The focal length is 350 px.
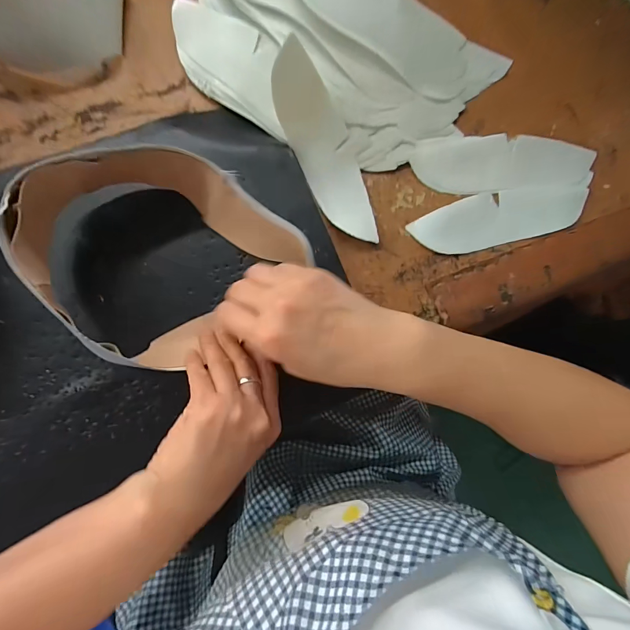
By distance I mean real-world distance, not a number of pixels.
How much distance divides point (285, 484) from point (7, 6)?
0.502 metres

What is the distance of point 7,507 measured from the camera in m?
0.281

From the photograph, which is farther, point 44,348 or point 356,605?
point 44,348

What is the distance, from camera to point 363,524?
0.217 metres

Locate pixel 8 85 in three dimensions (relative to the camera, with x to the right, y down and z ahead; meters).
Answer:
(-0.298, -0.223, 0.342)

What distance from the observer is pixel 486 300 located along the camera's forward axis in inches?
14.24

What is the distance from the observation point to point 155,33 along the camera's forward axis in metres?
0.362

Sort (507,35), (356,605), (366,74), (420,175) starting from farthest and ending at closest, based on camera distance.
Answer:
(507,35)
(420,175)
(366,74)
(356,605)

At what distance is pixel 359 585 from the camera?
17.7 cm

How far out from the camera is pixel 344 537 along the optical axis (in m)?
0.206

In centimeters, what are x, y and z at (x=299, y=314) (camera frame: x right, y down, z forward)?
(-1.0, -0.1, 22.7)

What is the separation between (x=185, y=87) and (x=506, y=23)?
0.382 meters

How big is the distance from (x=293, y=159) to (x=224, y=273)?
5.18 inches

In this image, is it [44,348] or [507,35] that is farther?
[507,35]

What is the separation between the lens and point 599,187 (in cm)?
39.7

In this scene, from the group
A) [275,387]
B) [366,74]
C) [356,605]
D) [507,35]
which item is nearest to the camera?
[356,605]

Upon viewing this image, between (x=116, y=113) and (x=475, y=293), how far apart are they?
0.406 meters

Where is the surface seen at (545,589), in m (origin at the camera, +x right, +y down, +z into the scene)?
(0.116, 0.138, 0.177)

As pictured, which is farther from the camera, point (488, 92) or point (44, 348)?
point (488, 92)

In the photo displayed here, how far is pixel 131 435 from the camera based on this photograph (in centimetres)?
30.3

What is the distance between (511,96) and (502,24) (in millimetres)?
100

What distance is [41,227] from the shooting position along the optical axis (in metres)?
0.271

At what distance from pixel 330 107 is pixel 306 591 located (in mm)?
380
